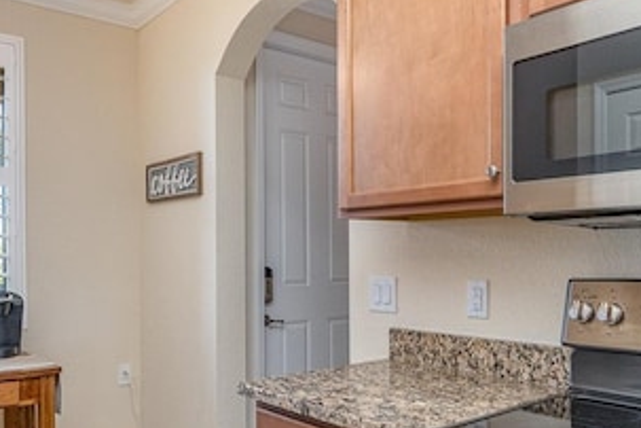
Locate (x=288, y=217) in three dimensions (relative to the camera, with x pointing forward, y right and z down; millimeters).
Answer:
(3420, -185, 27)

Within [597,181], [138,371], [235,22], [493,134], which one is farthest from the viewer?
[138,371]

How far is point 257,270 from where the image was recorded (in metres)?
3.23

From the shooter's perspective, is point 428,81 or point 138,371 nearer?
point 428,81

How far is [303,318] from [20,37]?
2.17 m

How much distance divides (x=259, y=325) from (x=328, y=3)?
1760mm

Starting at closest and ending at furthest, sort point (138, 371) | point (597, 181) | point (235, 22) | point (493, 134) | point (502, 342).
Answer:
point (597, 181) → point (493, 134) → point (502, 342) → point (235, 22) → point (138, 371)

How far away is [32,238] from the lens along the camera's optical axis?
3280 mm

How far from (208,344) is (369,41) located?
1844 mm

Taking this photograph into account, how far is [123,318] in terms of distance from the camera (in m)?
3.60

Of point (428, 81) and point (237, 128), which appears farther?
point (237, 128)

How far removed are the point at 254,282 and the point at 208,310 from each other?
1.00ft

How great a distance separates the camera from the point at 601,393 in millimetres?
1419

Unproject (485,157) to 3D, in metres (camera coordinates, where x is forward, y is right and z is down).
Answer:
(1.45, 0.37, -0.12)

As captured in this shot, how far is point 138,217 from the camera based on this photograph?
3.70 meters

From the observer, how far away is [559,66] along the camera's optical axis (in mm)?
1290

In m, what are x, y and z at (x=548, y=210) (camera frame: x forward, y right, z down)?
(1.29, 0.46, 0.00)

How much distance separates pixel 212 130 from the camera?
308cm

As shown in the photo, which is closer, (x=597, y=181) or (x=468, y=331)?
(x=597, y=181)

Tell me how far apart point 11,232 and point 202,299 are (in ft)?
3.60

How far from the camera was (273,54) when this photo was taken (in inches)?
134

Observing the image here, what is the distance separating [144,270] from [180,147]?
0.82m

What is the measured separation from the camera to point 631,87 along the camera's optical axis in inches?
47.0
